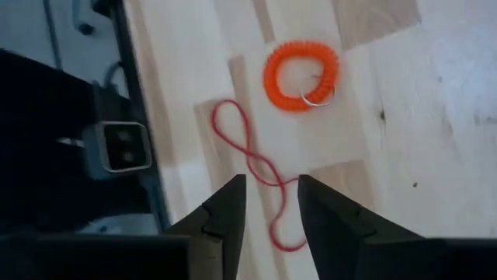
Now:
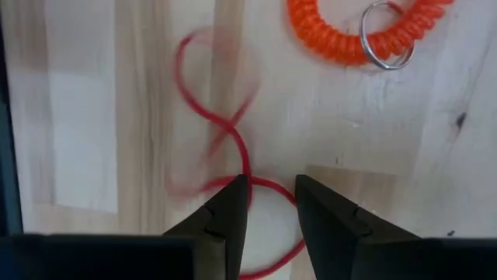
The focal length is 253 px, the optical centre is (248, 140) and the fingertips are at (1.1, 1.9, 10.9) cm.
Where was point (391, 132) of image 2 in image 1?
[344, 135]
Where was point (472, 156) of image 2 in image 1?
[401, 132]
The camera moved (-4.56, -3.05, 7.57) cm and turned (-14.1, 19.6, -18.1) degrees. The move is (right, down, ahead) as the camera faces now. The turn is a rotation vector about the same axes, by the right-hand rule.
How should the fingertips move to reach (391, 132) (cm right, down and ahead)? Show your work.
In image 1: (344, 135)
Lens distortion: small
With the camera's turn undone = (344, 135) rotated by (14.1, -19.6, 18.1) degrees = (262, 90)
Parallax in x = 262 - 391 = -129 px
Pixels from centre = 262 - 248 = 14 px
Depth = (focal length × move right - pixels from centre × move ahead) / parallax = (253 × (-4.56) - 14 × 7.57) / (-129) = (-1153.68 - 105.98) / (-129) = -1259.66 / (-129) = 9.8 cm
Right of the camera = (x - centre x) × depth / focal length = (391 - 248) × 9.8 / 253 = 5.5 cm
Down from the camera = (y - centre y) × depth / focal length = (132 - 140) × 9.8 / 253 = -0.3 cm
Offset = (right, down, depth) - fingertips = (5.5, -0.3, 9.8) - (1.1, 1.9, 10.9) = (4.4, -2.2, -1.1) cm
Between the fingers? no
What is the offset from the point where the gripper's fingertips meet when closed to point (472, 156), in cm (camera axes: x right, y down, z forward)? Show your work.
In image 1: (401, 132)
Lens distortion: small
With the camera's turn undone = (401, 132) rotated by (14.1, -19.6, 18.1) degrees = (307, 104)
Parallax in x = 307 - 472 = -165 px
Pixels from centre = 307 - 248 = 59 px
Depth = (focal length × move right - pixels from centre × move ahead) / parallax = (253 × (-4.56) - 59 × 7.57) / (-165) = (-1153.68 - 446.63) / (-165) = -1600.31 / (-165) = 9.7 cm
Right of the camera = (x - centre x) × depth / focal length = (472 - 248) × 9.7 / 253 = 8.6 cm
Down from the camera = (y - centre y) × depth / focal length = (156 - 140) × 9.7 / 253 = 0.6 cm
Offset = (right, down, depth) - fingertips = (8.6, 0.6, 9.7) - (1.1, 1.9, 10.9) = (7.5, -1.3, -1.2) cm
Between the fingers? no
